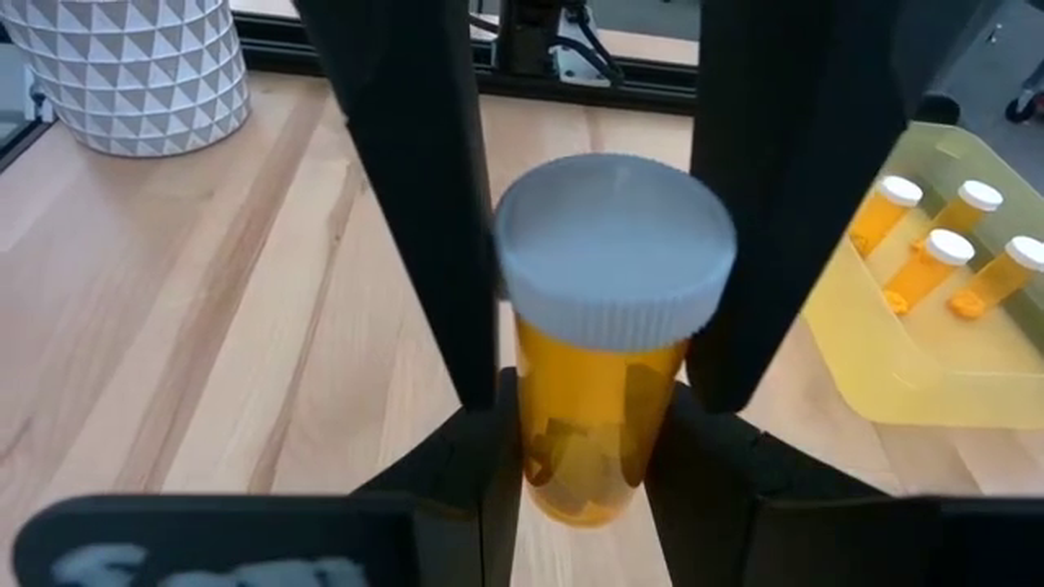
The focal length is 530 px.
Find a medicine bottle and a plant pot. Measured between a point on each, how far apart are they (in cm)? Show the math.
Medicine bottle: at (948, 251), depth ≈ 32.8 cm
Plant pot: at (136, 62), depth ≈ 33.0 cm
Gap in the image plane ≈ 52.4 cm
Depth gap = 33.0 − 32.8 = 0.2 cm
Straight-line distance = √(gap in the image plane² + depth gap²) = √(52.4² + 0.2²) = 52.4 cm
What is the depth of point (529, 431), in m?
0.080
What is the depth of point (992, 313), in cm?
38.8
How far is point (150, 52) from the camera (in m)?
0.330
